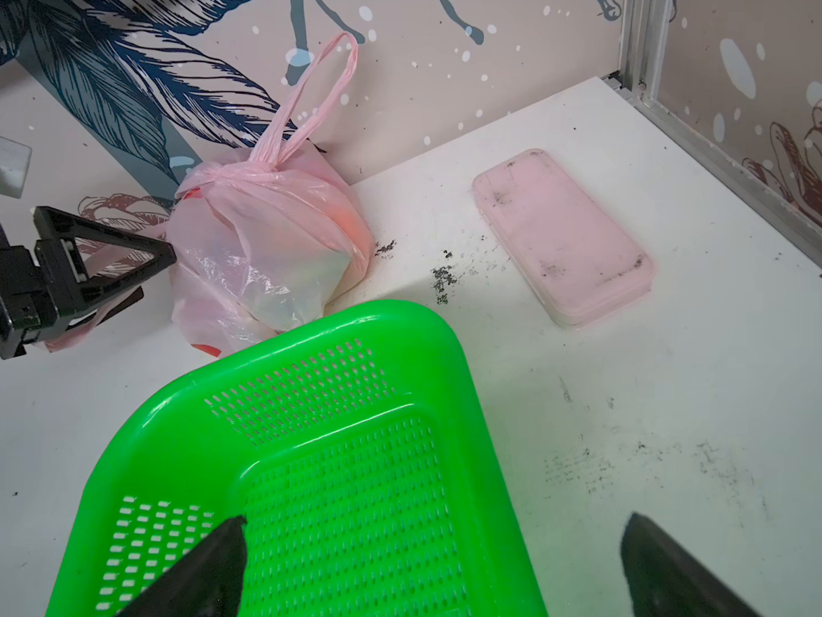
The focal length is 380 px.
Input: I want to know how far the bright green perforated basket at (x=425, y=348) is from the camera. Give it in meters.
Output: 0.257
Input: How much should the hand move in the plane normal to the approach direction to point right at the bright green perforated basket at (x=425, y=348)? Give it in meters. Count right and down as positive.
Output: [-0.005, 0.045]
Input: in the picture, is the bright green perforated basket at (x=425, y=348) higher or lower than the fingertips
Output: higher
